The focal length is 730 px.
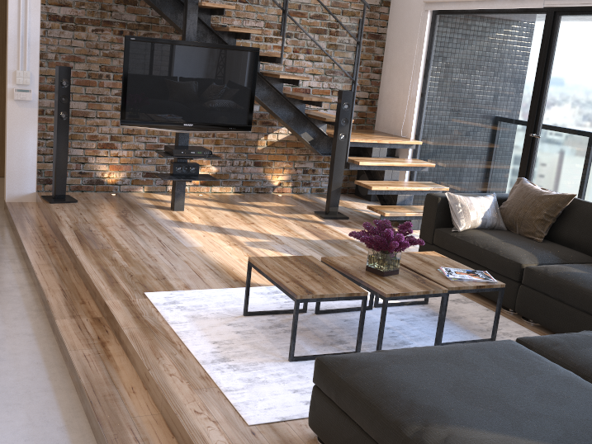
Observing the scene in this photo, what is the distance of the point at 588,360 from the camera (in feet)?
10.2

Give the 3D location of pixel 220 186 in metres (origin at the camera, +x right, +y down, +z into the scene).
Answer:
(-0.80, -0.37, 7.64)

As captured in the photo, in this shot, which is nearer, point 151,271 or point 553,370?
point 553,370

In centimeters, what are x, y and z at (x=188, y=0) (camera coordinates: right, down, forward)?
(-92, -190, 621)

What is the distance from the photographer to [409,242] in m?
4.03

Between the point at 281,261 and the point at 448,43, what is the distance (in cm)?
404

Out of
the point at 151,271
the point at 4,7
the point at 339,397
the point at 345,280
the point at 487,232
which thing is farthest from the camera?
the point at 4,7

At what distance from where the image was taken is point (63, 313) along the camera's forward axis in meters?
4.20

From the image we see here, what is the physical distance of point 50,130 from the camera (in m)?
6.74

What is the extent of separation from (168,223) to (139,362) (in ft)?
9.02

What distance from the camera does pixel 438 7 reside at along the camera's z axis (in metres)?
7.27

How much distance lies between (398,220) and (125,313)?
3.70 m

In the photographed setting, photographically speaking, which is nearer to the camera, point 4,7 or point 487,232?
point 487,232

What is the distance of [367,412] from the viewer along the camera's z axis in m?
2.55

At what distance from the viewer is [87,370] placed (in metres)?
3.52

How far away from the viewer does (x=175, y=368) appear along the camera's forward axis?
3.43 metres

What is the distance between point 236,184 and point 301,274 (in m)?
3.94

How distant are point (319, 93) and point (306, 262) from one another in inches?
162

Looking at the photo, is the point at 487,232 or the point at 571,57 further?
the point at 571,57

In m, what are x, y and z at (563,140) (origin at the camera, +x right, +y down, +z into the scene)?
(2.15, -0.66, 6.04)

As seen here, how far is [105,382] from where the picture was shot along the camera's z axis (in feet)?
11.2

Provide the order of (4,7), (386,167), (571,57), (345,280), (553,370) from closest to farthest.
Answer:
(553,370)
(345,280)
(571,57)
(386,167)
(4,7)

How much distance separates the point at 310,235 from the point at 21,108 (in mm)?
2896
